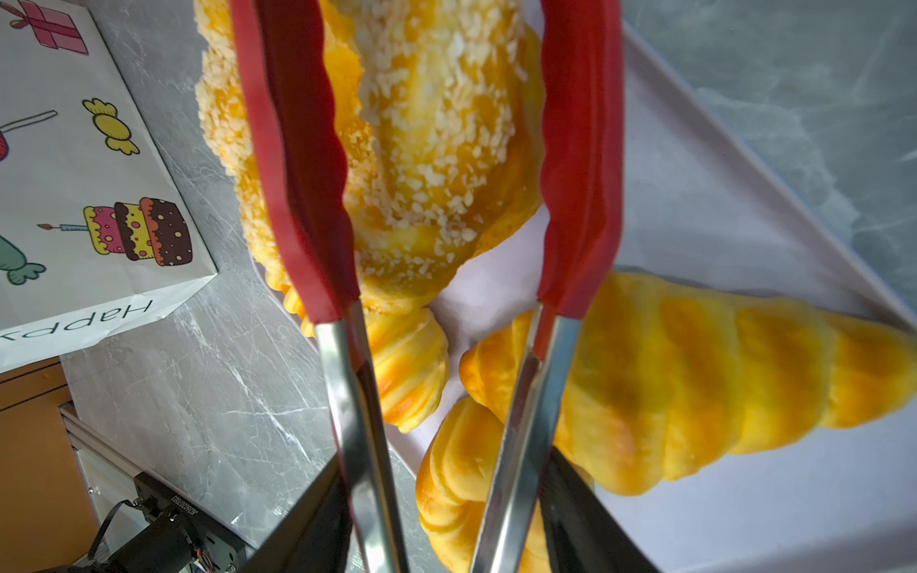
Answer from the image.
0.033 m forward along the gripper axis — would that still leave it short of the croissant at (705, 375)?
no

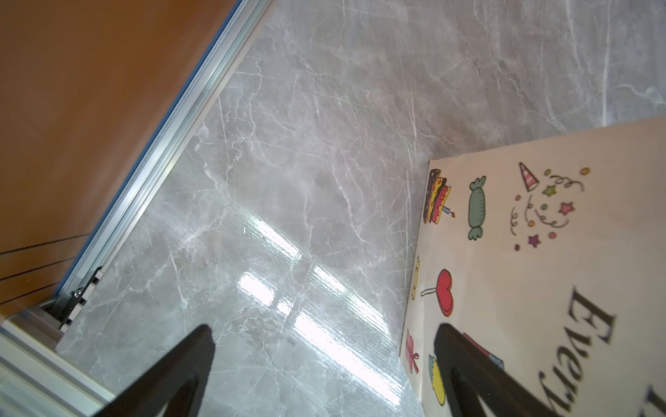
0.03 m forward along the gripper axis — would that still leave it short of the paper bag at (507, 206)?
yes

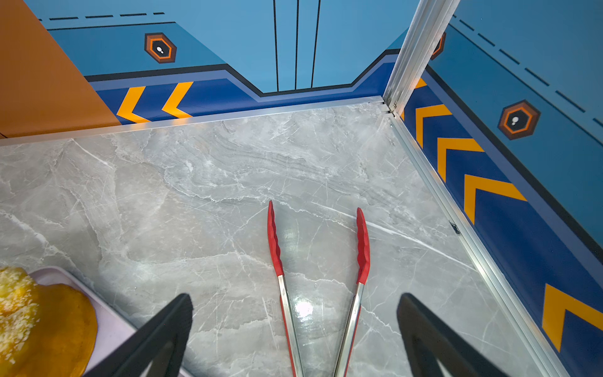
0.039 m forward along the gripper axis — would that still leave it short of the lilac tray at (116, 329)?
yes

